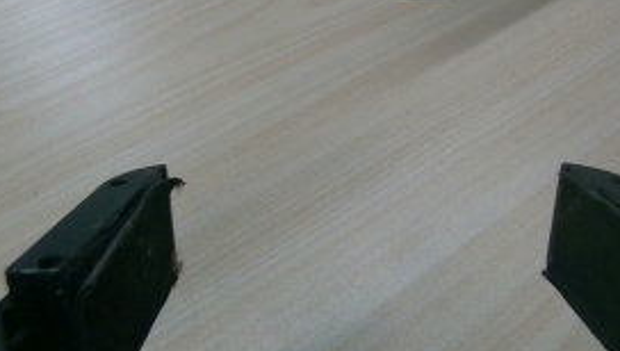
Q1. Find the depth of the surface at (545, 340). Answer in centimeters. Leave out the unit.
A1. 14.0

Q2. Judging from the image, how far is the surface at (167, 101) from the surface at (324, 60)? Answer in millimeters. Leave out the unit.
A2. 67

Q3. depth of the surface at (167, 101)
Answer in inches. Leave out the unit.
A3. 7.8

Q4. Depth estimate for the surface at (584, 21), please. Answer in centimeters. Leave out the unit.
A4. 21.9

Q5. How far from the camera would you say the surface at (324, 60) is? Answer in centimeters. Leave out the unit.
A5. 20.9

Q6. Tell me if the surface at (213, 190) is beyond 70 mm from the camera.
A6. Yes

